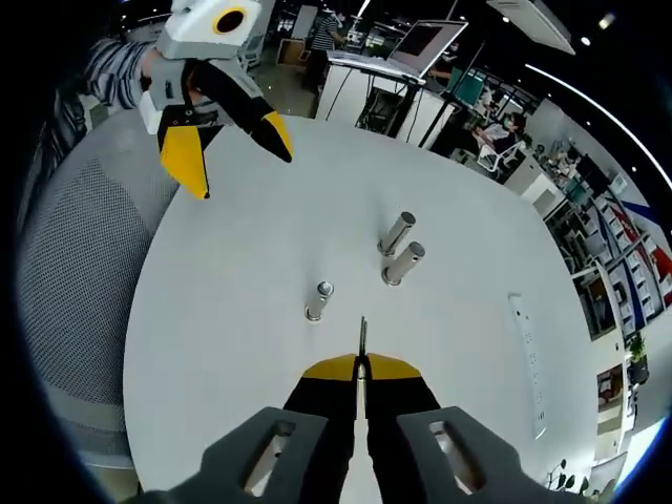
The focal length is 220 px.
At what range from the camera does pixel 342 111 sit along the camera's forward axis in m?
1.710

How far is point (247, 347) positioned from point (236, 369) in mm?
25

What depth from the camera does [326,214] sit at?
300 millimetres

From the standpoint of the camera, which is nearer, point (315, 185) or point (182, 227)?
point (182, 227)

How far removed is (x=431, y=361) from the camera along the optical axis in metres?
0.228

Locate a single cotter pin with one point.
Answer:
(361, 337)

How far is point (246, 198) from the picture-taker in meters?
0.273

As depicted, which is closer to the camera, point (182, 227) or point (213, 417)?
point (213, 417)

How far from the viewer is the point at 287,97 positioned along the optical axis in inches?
90.52

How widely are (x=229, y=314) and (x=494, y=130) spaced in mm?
2623

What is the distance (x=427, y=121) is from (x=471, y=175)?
1.483 metres

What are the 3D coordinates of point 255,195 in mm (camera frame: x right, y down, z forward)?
(-131, -85, 281)

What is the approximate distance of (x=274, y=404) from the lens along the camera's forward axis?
159 mm

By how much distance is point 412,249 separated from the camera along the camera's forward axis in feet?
0.737

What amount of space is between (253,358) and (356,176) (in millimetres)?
321

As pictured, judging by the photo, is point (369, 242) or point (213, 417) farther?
point (369, 242)

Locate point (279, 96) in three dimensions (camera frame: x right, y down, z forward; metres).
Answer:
(-0.931, -2.132, 2.270)

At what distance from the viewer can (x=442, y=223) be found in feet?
1.241
